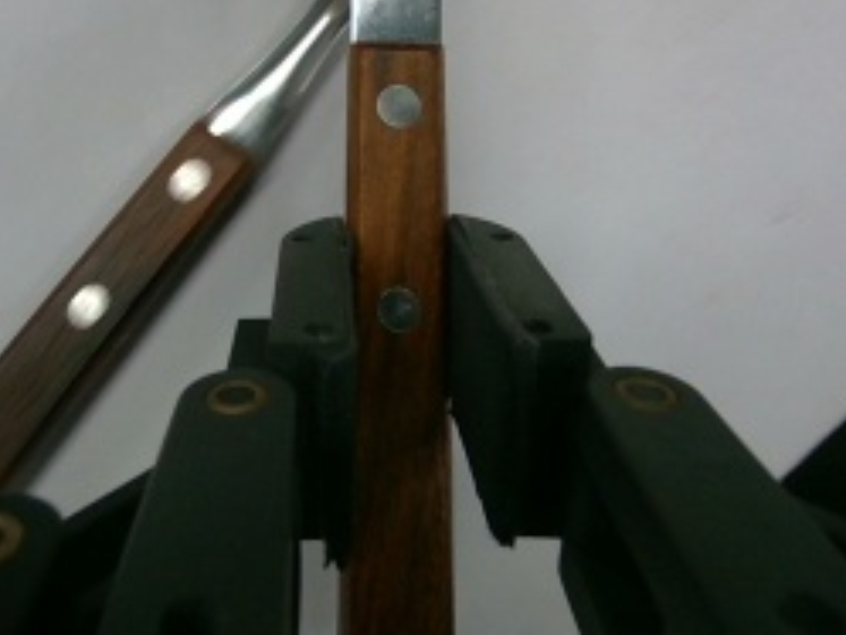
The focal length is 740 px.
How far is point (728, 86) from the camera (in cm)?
14.3
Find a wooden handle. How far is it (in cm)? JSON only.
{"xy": [49, 371], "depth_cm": 12.2}
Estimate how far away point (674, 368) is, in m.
0.136
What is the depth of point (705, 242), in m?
0.139
